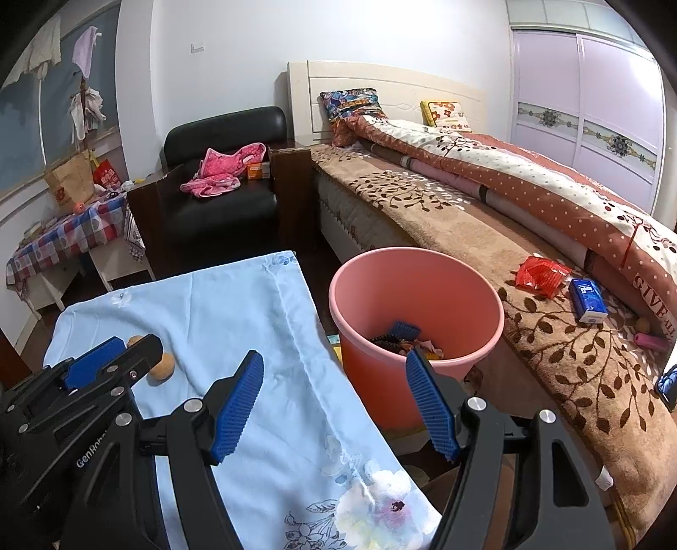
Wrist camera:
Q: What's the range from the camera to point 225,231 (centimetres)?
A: 111.5 cm
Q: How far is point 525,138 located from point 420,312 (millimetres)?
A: 2822 mm
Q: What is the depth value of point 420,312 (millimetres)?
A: 442 mm
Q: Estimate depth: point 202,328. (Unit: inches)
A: 12.4 in
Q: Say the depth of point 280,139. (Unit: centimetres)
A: 142.2 cm
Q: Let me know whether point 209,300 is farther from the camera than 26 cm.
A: yes
